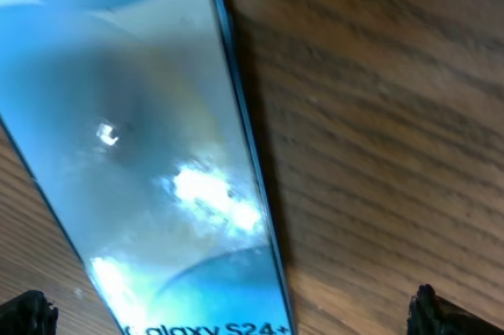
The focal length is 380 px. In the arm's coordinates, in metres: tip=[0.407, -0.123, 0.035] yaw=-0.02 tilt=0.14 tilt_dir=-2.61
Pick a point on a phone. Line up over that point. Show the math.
Phone: at (95, 45)
Spot straight below the gripper: (243, 234)
Offset right in the image ≈ -0.039 m
Offset up in the image ≈ 0.058 m
Image right, in the arm's axes = (cos(yaw), sin(yaw)) = (cos(-0.02), sin(-0.02)) = (1.000, -0.020)
Image up, in the arm's axes = (-sin(yaw), cos(yaw)) = (0.020, 1.000)
Move = offset right · image right + offset up · image up = -0.039 · (1.000, -0.020) + 0.058 · (0.020, 1.000) = (-0.038, 0.059) m
Goal = tip + move = (0.407, -0.123) + (-0.038, 0.059) = (0.369, -0.064) m
Length of the move = √((-0.038)² + 0.059²) = 0.070 m
Already lined up (within 0.02 m)? 0.070 ≥ 0.02, so no
